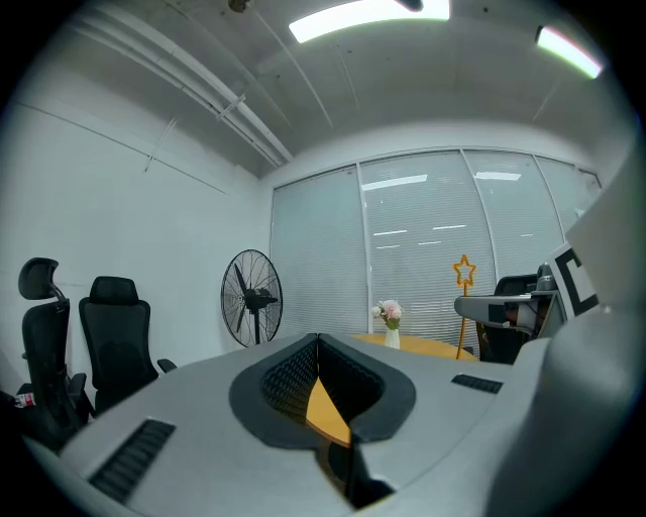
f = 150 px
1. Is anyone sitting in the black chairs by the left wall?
No, those chairs are empty.
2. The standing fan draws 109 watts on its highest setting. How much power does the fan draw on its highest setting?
109 watts
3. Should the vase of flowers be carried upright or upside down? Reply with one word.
Upright
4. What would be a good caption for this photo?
A fisheye view of an office with black chairs, a standing fan and flowers in a white vase.
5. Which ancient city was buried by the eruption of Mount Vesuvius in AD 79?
The Roman city of Pompeii was buried by that eruption.
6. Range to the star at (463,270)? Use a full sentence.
The star at (463,270) lies at roughly 100.3 cm from the camera.
